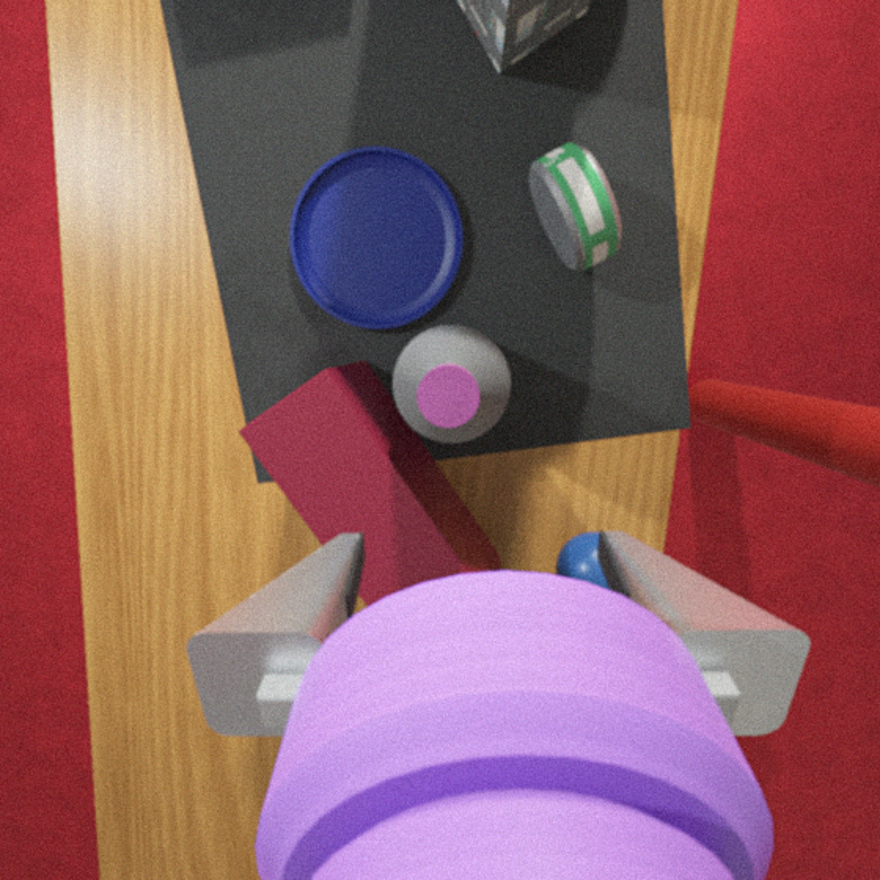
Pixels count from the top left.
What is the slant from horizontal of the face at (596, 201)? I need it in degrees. 9
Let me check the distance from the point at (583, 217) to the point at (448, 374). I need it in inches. 7.3
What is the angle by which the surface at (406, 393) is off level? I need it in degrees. 63
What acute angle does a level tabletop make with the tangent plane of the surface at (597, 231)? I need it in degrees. 35
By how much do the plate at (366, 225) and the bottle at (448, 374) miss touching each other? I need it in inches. 0.7
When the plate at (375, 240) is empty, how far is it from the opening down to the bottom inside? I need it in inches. 0.3
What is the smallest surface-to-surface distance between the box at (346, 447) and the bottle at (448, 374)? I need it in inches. 1.0
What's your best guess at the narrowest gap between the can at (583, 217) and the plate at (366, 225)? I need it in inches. 2.3
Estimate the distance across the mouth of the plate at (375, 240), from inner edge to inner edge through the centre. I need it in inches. 5.3
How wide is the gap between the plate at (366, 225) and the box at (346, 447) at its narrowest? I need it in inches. 1.1
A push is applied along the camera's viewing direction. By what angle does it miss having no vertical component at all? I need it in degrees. 79
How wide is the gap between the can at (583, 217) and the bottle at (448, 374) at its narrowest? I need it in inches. 3.3
